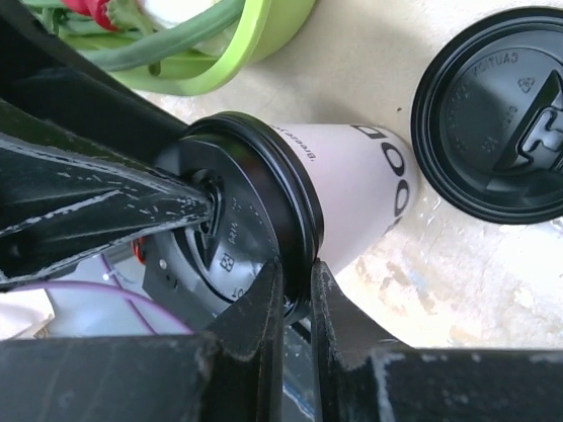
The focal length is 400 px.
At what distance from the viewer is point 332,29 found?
22.9 centimetres

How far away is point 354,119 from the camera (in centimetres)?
23.8

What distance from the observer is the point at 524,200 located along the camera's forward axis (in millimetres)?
178

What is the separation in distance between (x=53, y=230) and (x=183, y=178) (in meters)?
0.05

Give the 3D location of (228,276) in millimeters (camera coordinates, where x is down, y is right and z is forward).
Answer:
(26, -21, 160)

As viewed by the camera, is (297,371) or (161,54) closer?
(161,54)

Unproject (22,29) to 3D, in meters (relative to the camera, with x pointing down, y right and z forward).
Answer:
(-0.064, -0.091, 0.146)

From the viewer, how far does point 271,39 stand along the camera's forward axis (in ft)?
0.67

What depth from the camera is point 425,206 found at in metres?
0.23

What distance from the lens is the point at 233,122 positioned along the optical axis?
146 mm

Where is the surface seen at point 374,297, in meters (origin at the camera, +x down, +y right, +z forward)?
(0.059, 0.064, 0.269)

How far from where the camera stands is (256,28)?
16.8 cm

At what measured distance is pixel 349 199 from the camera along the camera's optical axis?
158 millimetres

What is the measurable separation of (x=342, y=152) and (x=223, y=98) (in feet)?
0.53

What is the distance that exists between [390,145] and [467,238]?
7.0 cm

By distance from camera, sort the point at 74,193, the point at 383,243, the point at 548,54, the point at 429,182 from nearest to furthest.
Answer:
1. the point at 74,193
2. the point at 548,54
3. the point at 429,182
4. the point at 383,243

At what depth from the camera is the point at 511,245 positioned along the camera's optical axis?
0.20m

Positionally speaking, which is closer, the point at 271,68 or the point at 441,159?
the point at 441,159

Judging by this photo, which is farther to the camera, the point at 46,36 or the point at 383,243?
the point at 383,243

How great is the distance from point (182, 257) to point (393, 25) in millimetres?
159

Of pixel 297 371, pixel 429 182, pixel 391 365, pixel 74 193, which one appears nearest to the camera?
pixel 391 365

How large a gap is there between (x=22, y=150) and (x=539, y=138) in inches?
7.84

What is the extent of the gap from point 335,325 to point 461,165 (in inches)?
5.87
